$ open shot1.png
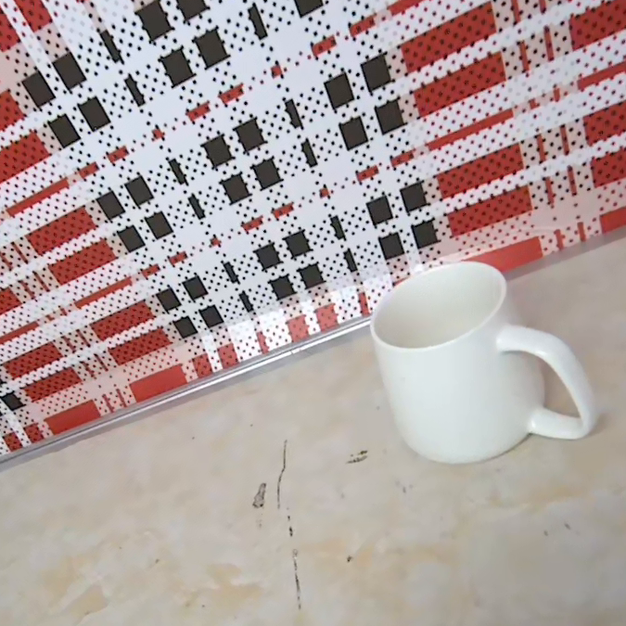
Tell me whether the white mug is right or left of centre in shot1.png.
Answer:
right
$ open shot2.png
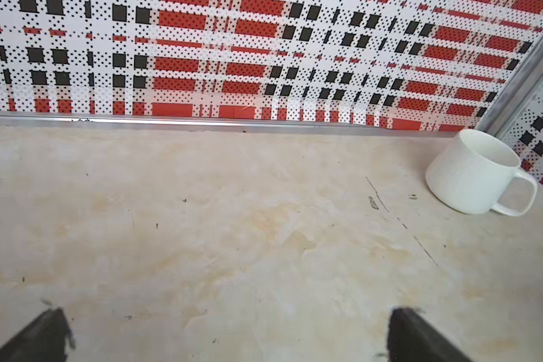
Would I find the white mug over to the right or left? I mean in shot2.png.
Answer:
right
